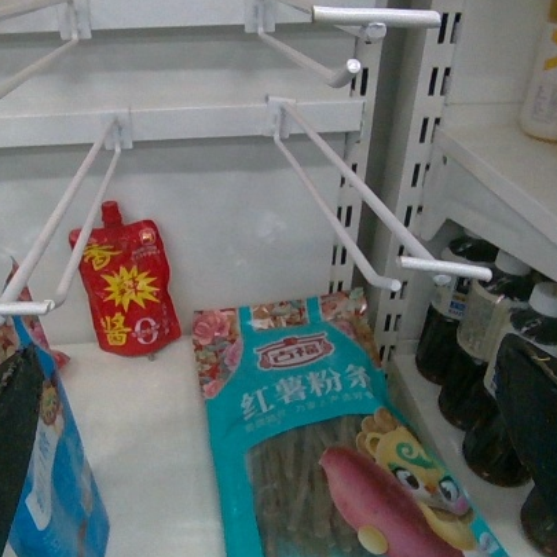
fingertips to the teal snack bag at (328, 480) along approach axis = 8 in
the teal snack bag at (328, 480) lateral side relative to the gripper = Right
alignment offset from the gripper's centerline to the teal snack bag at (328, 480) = 3 in right, 12 in down
